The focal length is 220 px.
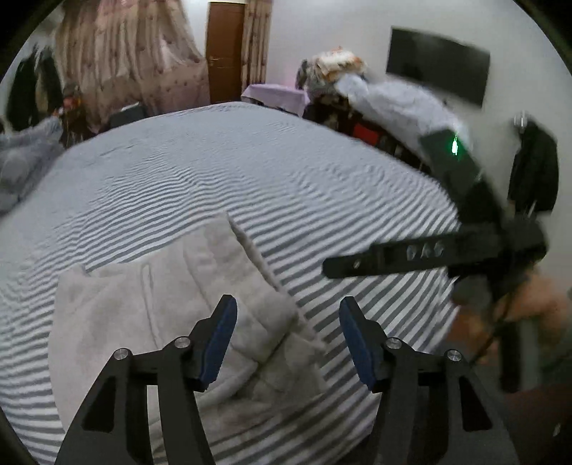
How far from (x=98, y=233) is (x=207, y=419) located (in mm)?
333

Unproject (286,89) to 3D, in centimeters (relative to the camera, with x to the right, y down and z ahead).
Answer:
(0.0, -155.9, 187.3)

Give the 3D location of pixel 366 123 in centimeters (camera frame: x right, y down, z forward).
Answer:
(62.1, -91.6, 145.9)

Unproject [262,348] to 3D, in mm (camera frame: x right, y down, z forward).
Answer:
(-17, 76, 140)

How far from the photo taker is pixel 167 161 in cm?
48.2

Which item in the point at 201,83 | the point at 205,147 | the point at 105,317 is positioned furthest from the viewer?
the point at 201,83

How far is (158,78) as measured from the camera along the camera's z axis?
1954 mm

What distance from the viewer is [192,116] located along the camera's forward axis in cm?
90.5

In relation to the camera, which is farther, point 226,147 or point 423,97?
point 423,97

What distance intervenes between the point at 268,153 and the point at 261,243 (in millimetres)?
344

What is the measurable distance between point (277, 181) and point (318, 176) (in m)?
0.098

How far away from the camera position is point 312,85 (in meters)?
1.709

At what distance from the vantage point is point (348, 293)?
0.246 metres

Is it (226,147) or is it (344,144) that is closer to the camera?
(226,147)

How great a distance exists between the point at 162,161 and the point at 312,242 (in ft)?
1.488

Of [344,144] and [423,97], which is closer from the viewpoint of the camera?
[344,144]

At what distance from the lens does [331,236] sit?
0.319 metres

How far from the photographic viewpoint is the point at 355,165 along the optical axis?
1.805 feet

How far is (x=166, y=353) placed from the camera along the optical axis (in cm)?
6.5

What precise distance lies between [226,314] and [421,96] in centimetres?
166.9

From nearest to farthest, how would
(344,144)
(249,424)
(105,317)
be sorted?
(249,424) → (105,317) → (344,144)

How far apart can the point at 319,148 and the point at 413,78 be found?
55.53 inches

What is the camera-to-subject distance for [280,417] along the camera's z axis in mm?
140
